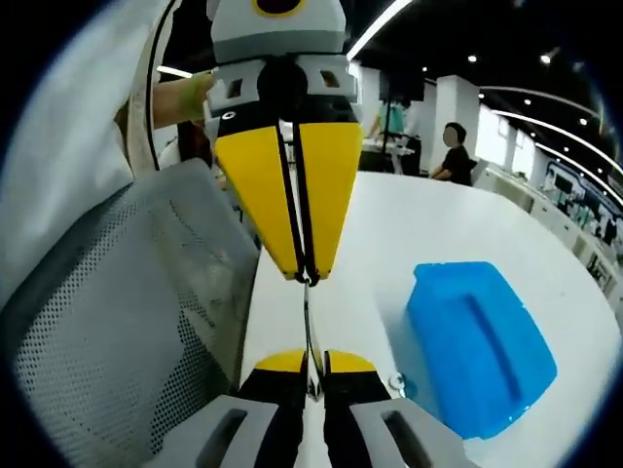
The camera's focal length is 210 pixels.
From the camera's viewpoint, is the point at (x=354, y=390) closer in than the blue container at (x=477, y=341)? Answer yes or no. Yes
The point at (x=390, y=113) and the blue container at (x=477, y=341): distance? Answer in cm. 194.7
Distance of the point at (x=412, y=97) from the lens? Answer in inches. 47.5
